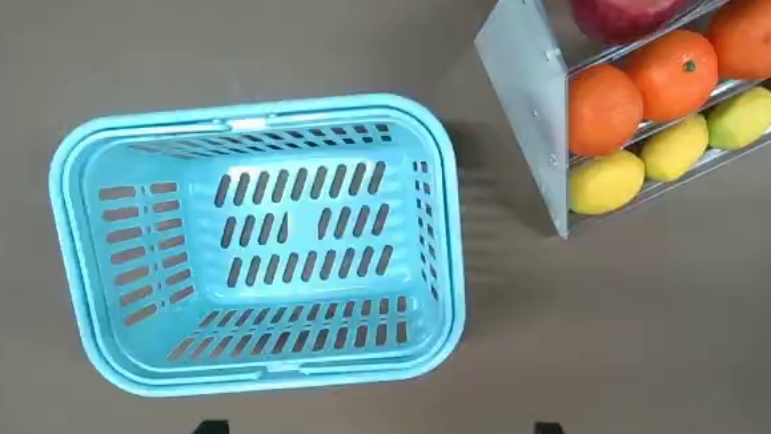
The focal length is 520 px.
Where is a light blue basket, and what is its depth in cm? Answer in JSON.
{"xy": [252, 248], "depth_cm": 59.5}
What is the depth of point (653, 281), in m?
0.608
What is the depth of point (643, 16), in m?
0.319
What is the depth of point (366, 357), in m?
0.448
